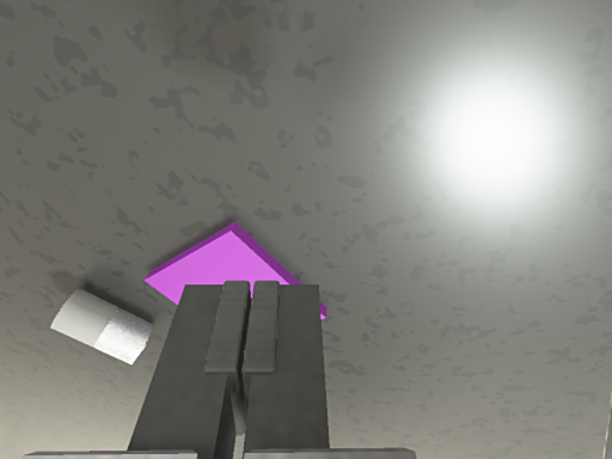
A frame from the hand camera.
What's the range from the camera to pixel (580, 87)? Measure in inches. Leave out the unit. 4.6
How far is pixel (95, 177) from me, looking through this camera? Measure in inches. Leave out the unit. 6.8
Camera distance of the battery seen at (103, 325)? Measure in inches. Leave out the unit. 8.8
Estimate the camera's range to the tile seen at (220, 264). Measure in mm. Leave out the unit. 189
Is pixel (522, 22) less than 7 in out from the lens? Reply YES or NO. YES.
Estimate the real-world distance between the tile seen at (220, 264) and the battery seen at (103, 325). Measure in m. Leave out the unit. 0.091
